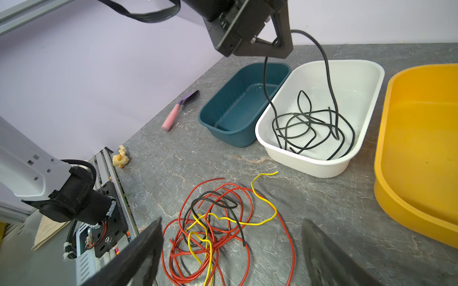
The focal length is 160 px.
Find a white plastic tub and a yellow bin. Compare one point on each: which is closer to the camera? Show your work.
White plastic tub: at (356, 75), depth ≈ 32.8 cm
Yellow bin: at (415, 188), depth ≈ 21.5 cm
Depths: 21.5 < 32.8
Answer: yellow bin
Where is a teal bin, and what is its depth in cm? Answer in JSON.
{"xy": [231, 112], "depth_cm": 46.9}
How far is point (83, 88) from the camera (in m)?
0.527
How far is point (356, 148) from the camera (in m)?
0.213
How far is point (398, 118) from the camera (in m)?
0.278
